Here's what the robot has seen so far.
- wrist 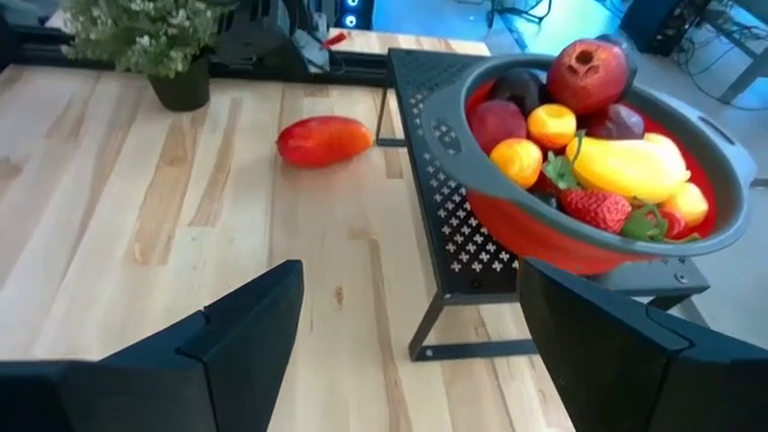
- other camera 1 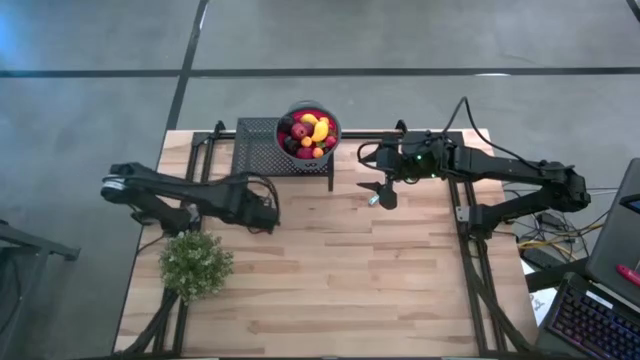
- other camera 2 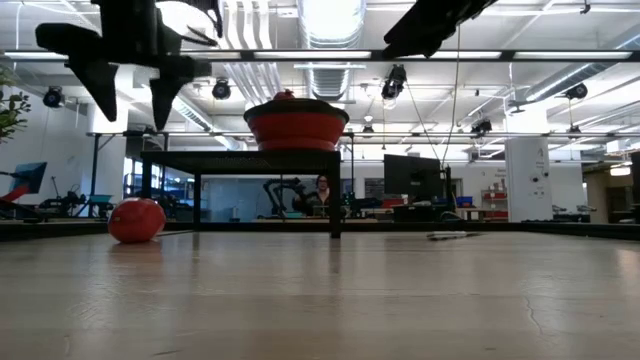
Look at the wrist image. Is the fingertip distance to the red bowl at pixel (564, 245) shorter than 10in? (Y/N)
Y.

